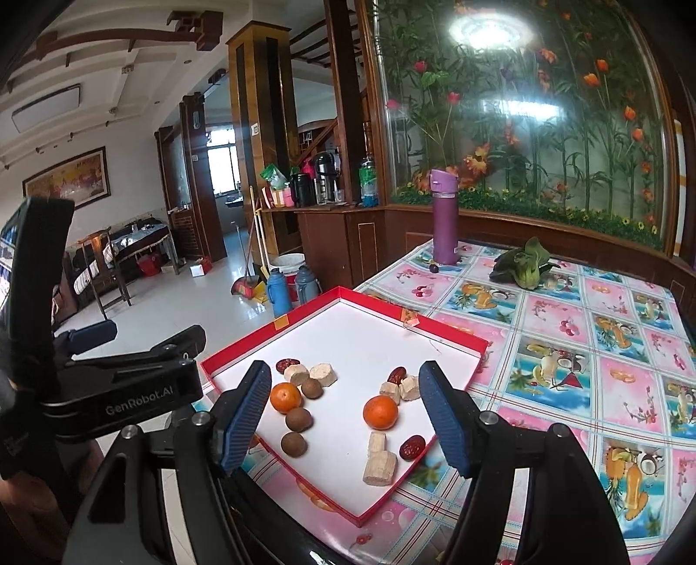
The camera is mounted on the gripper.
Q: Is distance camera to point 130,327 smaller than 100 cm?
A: no
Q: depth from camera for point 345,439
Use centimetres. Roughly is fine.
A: about 23 cm
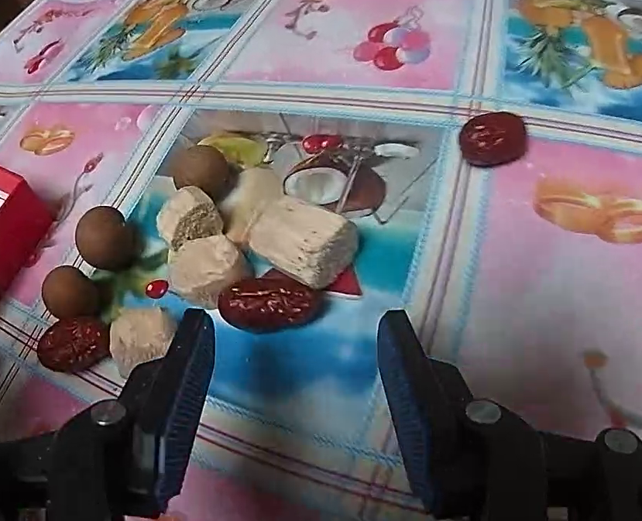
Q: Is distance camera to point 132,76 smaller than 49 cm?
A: yes
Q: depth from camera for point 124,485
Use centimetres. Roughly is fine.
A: about 7 cm
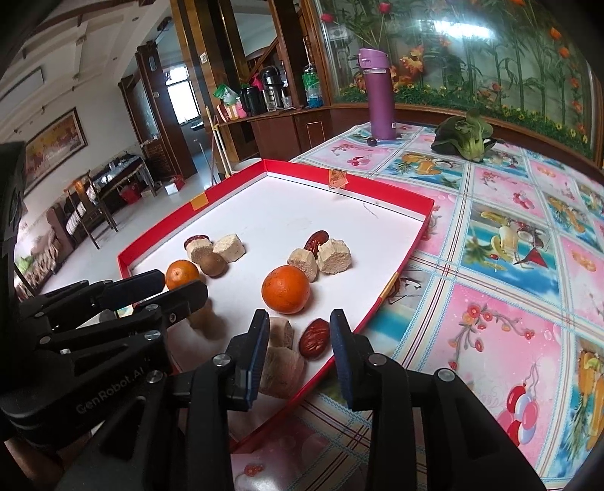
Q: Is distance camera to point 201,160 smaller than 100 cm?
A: no
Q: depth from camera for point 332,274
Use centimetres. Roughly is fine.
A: about 19 cm
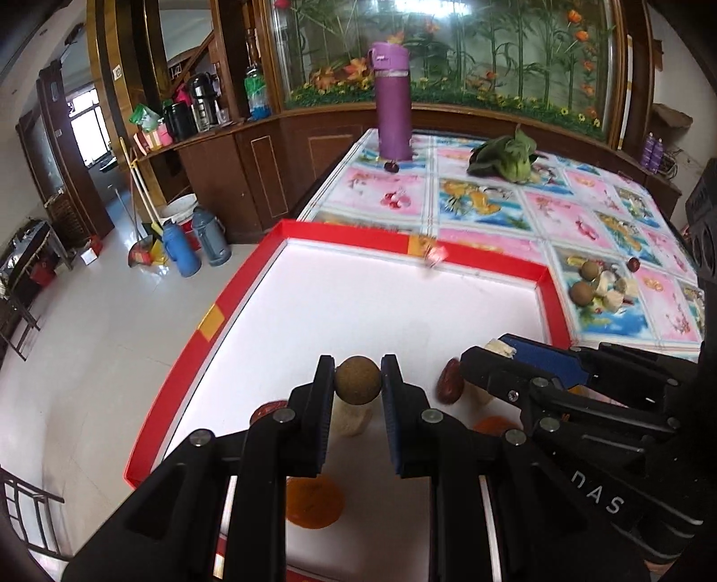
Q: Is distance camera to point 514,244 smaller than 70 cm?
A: yes
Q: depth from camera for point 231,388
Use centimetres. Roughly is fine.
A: about 17 cm
